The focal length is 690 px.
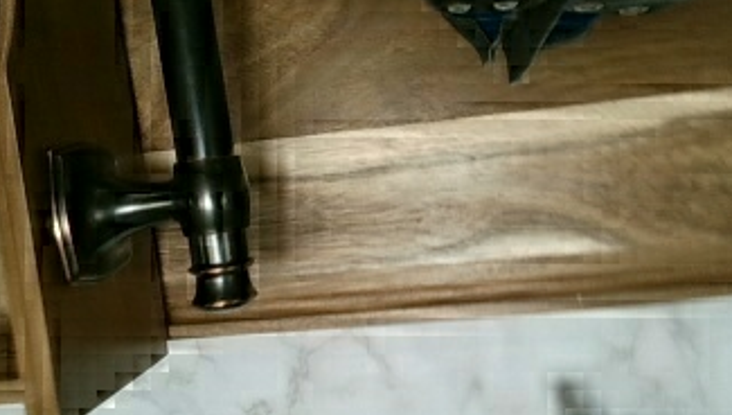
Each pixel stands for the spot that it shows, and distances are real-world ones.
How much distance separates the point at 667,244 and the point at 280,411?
0.199 m

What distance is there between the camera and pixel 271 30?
1.041 feet

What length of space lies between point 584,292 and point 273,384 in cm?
15.6

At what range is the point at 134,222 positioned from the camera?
0.846ft

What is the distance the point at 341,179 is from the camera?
318mm

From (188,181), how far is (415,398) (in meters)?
0.159

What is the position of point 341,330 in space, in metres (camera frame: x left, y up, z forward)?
(0.012, -0.060, 0.341)

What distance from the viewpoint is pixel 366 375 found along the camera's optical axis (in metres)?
0.342

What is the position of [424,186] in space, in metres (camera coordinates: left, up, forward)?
(-0.027, 0.010, 0.314)

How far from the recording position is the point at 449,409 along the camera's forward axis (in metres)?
0.338

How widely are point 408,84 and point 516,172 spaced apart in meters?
0.062

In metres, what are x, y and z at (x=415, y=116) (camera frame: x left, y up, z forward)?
(-0.022, 0.041, 0.312)

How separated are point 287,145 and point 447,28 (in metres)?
0.090

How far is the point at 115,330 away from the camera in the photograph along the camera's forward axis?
286 mm

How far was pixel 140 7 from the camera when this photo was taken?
0.324m

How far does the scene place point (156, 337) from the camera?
1.066 feet

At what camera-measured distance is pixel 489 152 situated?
310 mm

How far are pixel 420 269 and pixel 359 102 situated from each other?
0.081 m
